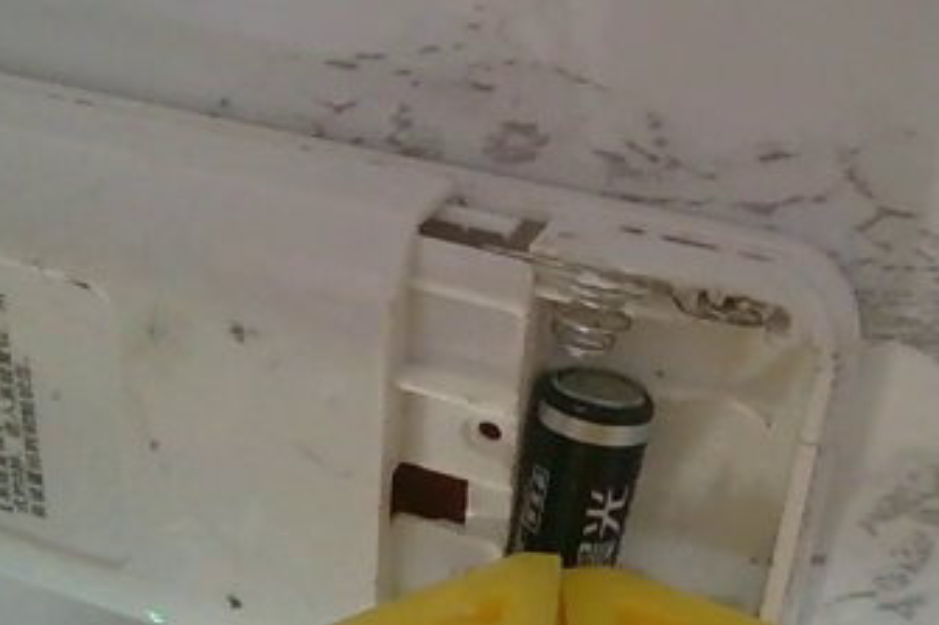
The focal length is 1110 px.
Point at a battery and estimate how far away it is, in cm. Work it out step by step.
Position in the image: (587, 435)
Edge pixels: (523, 451), (637, 480)
Size in the image = √((637 − 523)² + (480 − 451)²) = 118 px
Physical size ≈ 1.0 cm
Depth = focal length × physical size ÷ size in the image = 1110 × 1.0 ÷ 118 = 9.4 cm
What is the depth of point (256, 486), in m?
0.098
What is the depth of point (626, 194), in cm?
9.7
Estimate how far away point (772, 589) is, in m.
0.101
